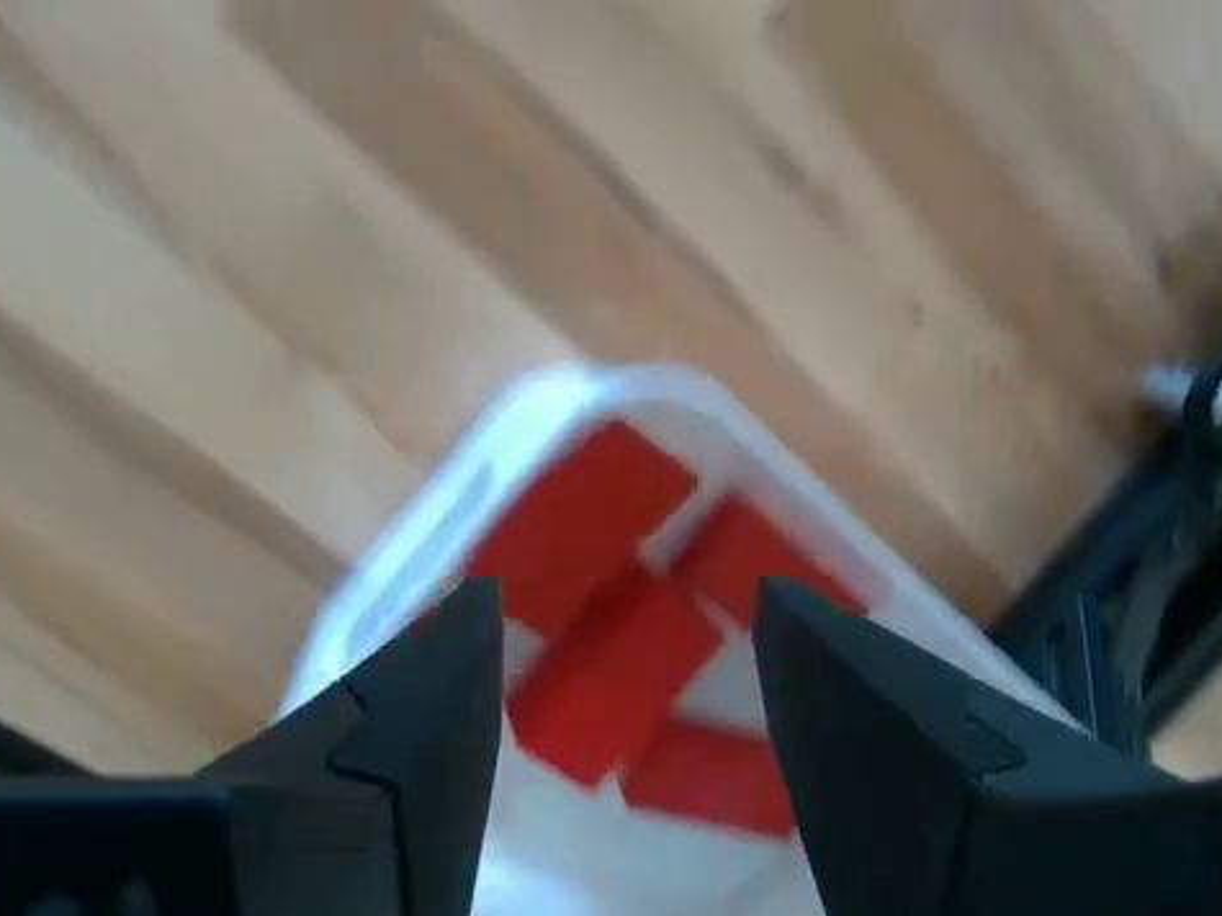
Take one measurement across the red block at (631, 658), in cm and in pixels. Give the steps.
Actual span ~ 6.0 cm
Endpoints: (542, 760), (684, 598)
Span in the image = sqrt((684 - 542)**2 + (760 - 598)**2) = 215 px
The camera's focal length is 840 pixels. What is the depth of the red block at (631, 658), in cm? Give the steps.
Depth = focal length * actual span / span in the image = 840 * 6.0 / 215 = 23.4 cm
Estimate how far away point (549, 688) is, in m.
0.228
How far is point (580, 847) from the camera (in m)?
0.275
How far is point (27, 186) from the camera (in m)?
0.199
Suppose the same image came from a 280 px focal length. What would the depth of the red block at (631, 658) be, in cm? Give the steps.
Depth = focal length * actual span / span in the image = 280 * 6.0 / 215 = 7.8 cm
